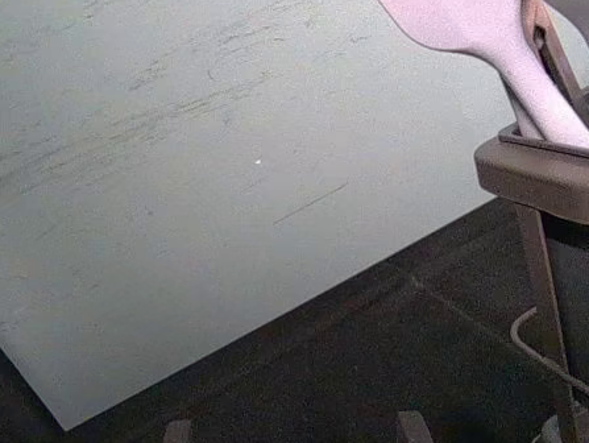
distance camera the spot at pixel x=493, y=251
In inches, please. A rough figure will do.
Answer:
16
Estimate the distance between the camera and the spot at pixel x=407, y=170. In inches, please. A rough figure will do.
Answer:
31
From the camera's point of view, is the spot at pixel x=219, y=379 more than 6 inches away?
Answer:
yes
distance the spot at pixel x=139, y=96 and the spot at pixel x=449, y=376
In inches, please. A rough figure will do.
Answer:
19
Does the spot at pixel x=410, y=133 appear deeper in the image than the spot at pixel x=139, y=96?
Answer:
yes
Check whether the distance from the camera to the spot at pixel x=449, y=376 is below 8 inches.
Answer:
no
